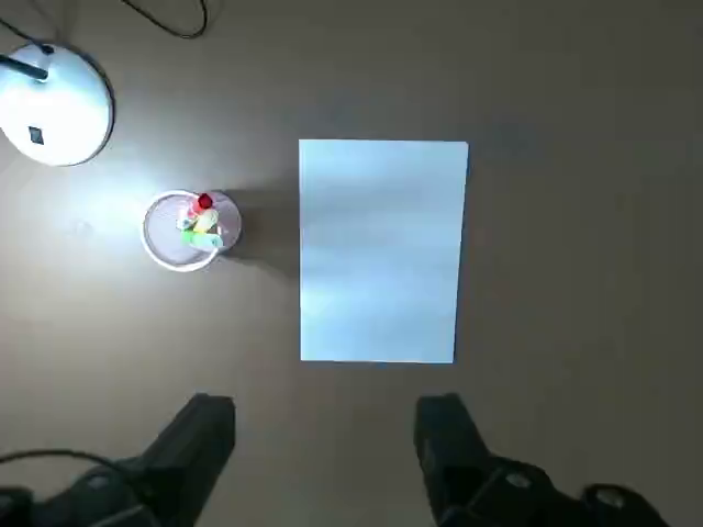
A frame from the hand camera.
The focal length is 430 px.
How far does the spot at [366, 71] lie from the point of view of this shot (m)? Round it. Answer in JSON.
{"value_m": 0.52}
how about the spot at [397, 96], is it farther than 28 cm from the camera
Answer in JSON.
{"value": true}
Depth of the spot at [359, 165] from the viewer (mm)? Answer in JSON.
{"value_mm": 538}
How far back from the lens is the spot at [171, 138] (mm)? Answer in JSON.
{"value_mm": 531}
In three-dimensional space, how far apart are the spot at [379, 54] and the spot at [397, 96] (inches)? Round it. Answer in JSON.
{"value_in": 2}
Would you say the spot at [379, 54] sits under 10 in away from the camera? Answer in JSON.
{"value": false}
